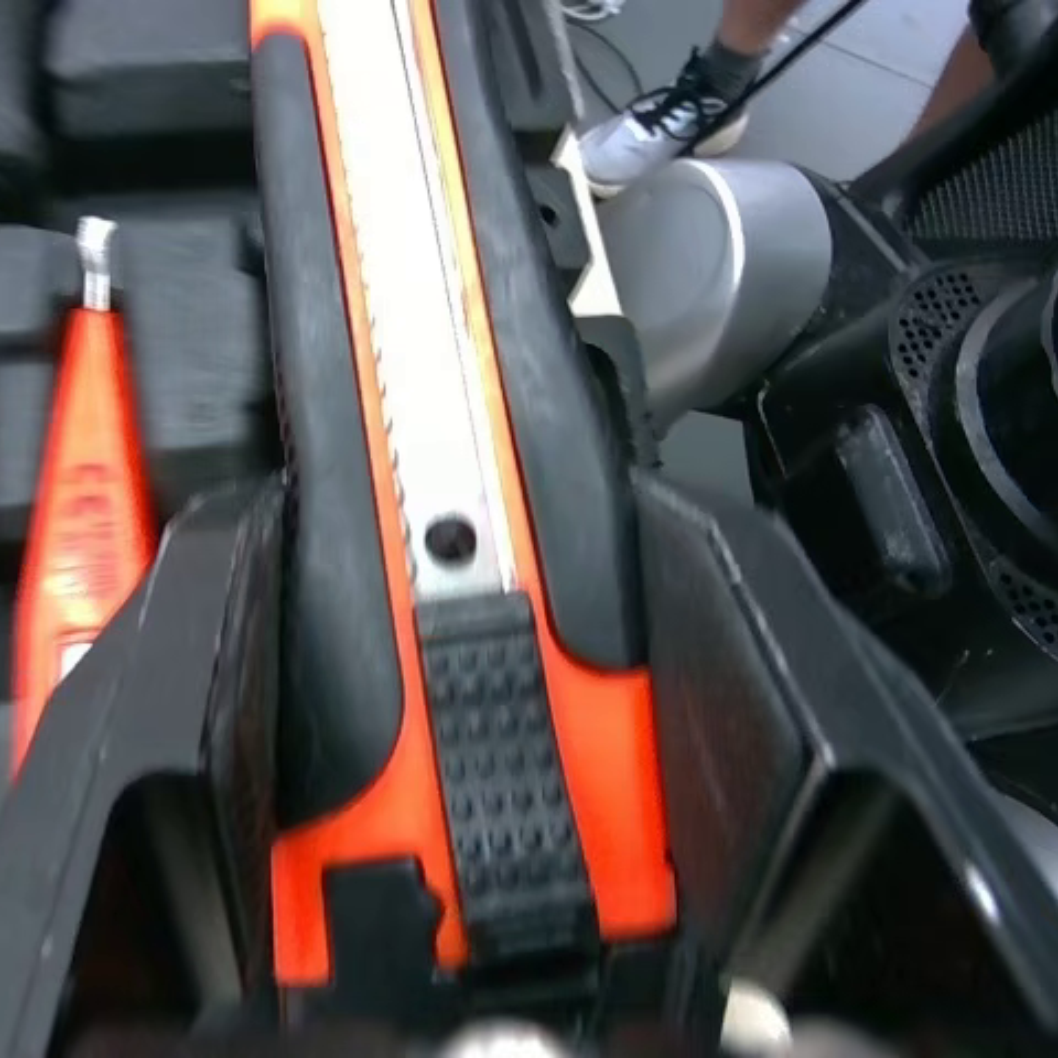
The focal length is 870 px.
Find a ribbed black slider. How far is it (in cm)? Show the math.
Position in the image: (483, 752)
Edges: (474, 595), (534, 953)
Span in the image = sqrt((534 - 474)^2 + (953 - 595)^2) = 363 px
Real span ≈ 3.4 cm
Depth = focal length * real span / span in the image = 870 * 3.4 / 363 = 8.1 cm
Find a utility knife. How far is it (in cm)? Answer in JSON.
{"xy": [428, 441], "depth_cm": 9.8}
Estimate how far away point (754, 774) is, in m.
0.063
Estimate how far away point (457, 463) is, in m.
0.097
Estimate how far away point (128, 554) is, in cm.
10.5
